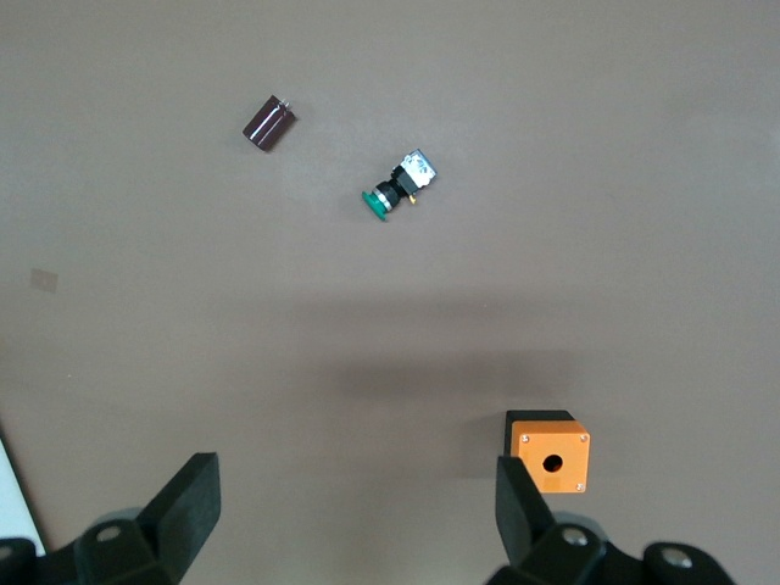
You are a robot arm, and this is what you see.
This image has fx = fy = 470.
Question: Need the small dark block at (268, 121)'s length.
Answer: 56 millimetres

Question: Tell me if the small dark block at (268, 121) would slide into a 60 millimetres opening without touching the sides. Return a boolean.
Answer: true

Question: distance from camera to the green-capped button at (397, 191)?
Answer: 503 millimetres

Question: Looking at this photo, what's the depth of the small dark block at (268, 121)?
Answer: 489 millimetres

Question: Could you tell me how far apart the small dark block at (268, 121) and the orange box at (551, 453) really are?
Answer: 466 millimetres

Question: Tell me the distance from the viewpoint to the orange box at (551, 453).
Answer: 513 millimetres

